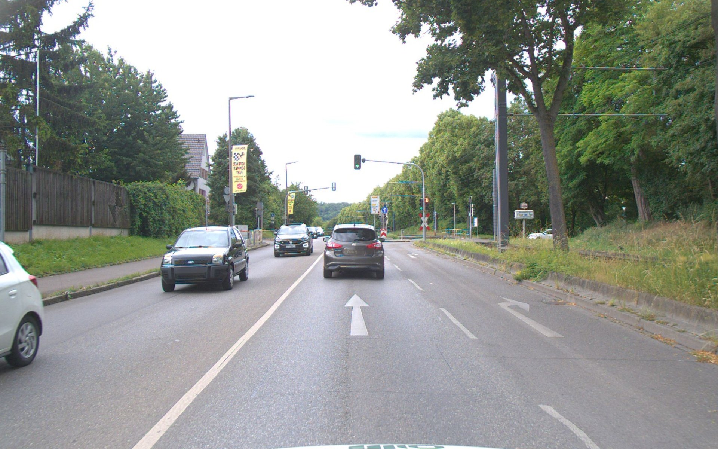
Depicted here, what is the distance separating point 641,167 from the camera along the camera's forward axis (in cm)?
3863

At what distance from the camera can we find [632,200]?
4805cm

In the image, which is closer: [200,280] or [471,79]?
[200,280]

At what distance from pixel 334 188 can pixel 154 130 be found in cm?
3559

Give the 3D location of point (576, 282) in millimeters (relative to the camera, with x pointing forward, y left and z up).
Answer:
(13761, -4811, -1342)

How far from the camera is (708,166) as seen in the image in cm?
2584

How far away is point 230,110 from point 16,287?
42.6 m

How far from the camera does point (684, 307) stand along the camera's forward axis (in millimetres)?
9113

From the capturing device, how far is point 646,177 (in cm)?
3814

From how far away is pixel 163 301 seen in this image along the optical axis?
1287cm

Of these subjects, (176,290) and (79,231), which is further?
(79,231)

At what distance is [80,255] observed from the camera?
2210 cm

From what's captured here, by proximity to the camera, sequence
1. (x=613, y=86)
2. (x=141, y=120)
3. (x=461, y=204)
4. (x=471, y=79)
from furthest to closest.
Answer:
1. (x=461, y=204)
2. (x=141, y=120)
3. (x=613, y=86)
4. (x=471, y=79)

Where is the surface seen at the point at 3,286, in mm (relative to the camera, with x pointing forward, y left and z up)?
(6485, 3887, -674)

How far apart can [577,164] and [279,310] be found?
37416 mm

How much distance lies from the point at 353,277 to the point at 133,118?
28025 mm

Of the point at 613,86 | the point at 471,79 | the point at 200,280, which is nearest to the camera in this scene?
the point at 200,280

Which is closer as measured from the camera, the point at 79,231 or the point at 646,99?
the point at 79,231

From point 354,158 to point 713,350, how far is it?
3691 cm

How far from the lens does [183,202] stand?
38852mm

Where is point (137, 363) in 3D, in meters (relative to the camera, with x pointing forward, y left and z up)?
(6.80, 2.57, -1.52)

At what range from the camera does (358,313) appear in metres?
10.2

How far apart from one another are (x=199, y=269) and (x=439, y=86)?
9.26m
